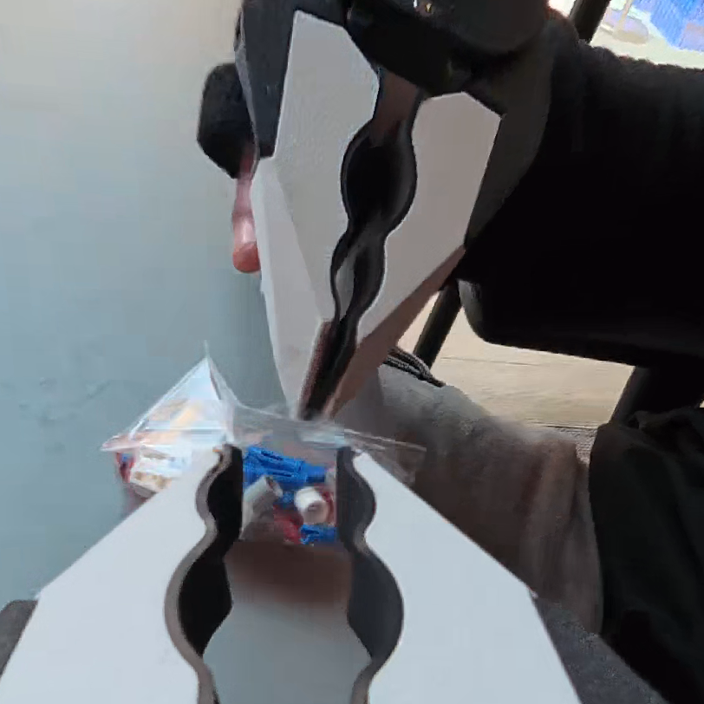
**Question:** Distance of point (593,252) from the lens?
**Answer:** I'd say 16.3 inches.

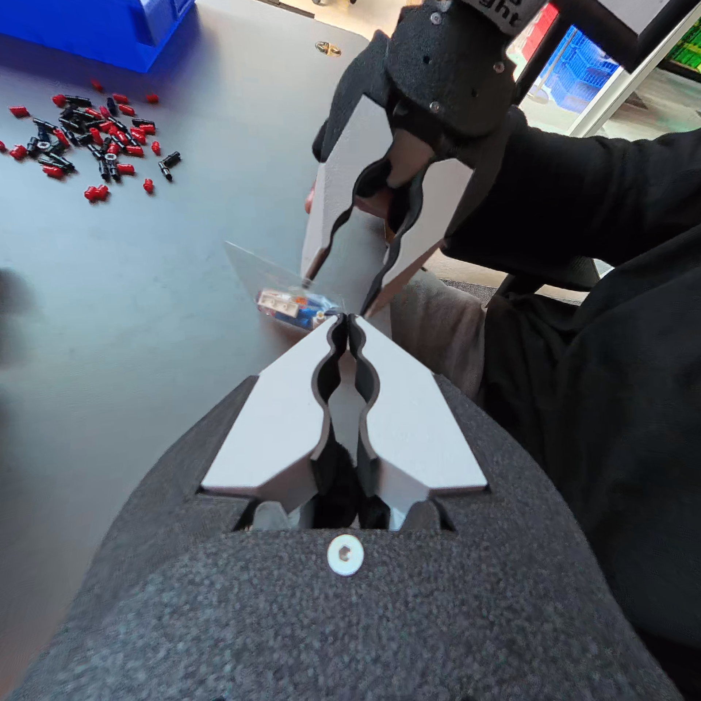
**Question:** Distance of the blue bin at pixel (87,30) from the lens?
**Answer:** I'd say 10.0 inches.

